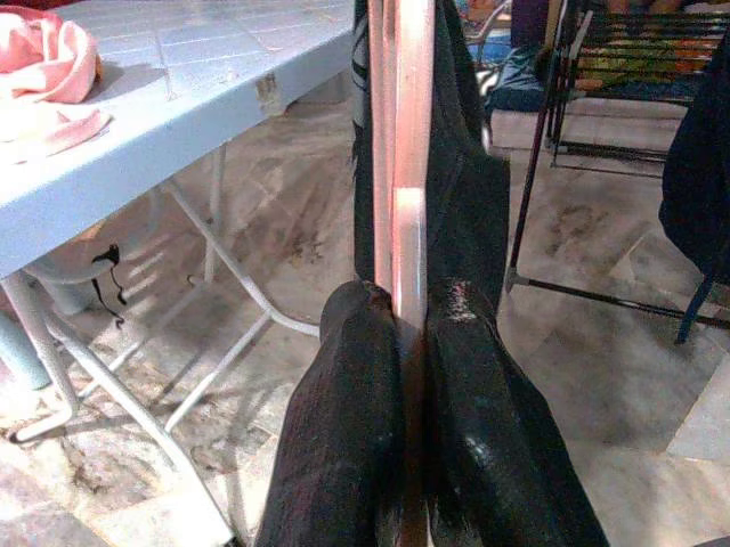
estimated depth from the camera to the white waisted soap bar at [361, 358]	Not visible
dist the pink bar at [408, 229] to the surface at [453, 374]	2.7 cm
